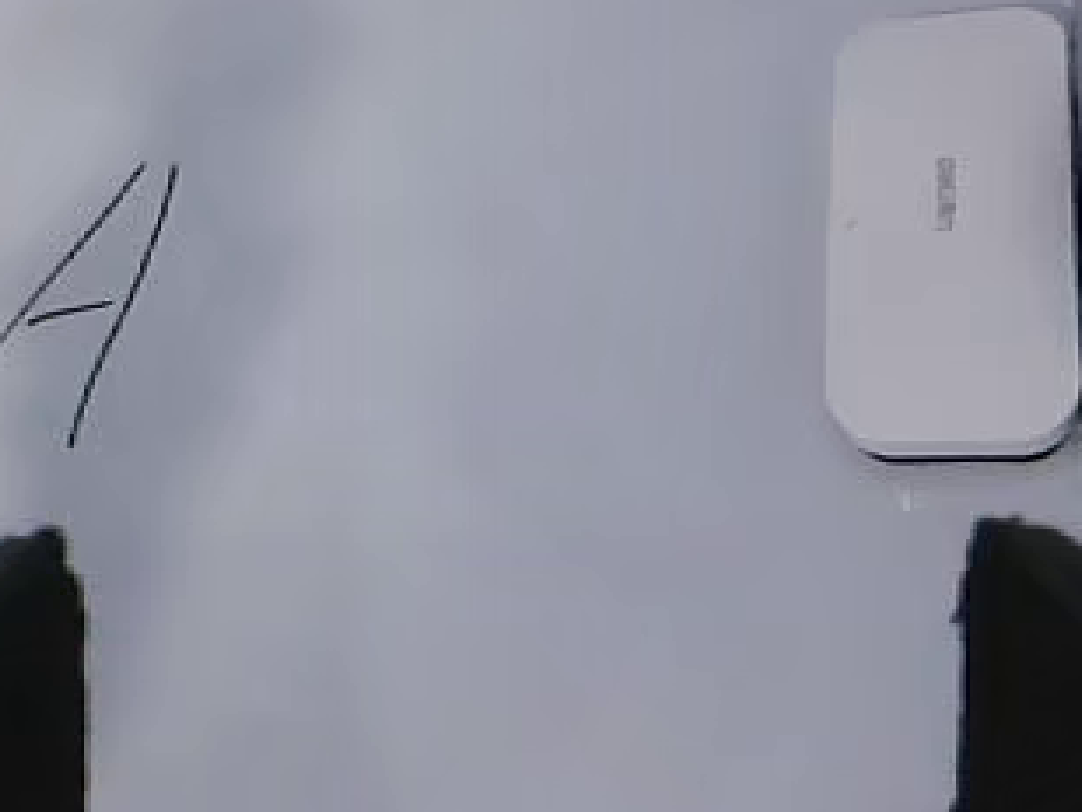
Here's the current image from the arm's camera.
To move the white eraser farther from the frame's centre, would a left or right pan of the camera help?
Left.
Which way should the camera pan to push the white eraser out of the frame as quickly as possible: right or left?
Left.
